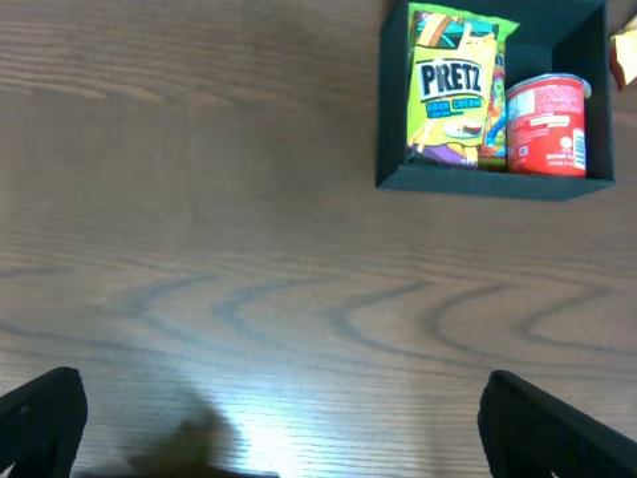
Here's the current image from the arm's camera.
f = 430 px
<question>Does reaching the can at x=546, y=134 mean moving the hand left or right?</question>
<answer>right</answer>
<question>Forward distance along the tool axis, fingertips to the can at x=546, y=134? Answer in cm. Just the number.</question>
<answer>33.4</answer>
